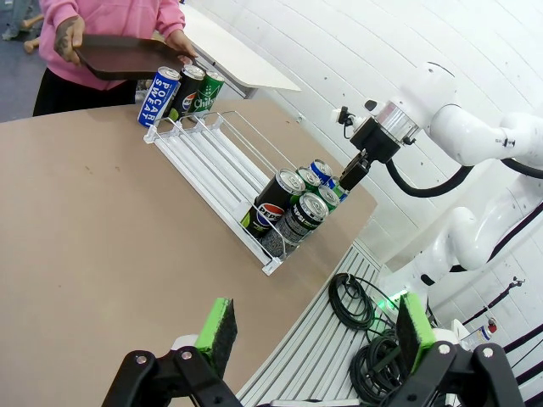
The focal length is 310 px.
**Question:** What depth would a depth sensor at the camera report for pixel <81, 325>? Write numbers in words.
**Answer:** thirty centimetres

**Question:** At what distance from the camera does pixel <147, 59> appear? Write numbers in words.
**Answer:** seventy centimetres

**Question:** Is it more than 200 centimetres from the camera to pixel <223, 71>? Yes or no?
**Answer:** no

**Question:** How far away does pixel <456, 34> sit from the point where this was shot? Write numbers in words.
**Answer:** one hundred thirty-nine centimetres

**Question:** How far away does pixel <142, 142> sit from the point where this was shot? Write numbers in words.
**Answer:** fifty-nine centimetres

**Question:** how far is it pixel <81, 325> to pixel <237, 178>
Write numbers in words.
**Answer:** forty-six centimetres

**Question:** What is the distance between pixel <147, 59> and pixel <142, 142>, measured point to point? Write numbers in words.
**Answer:** twenty-nine centimetres

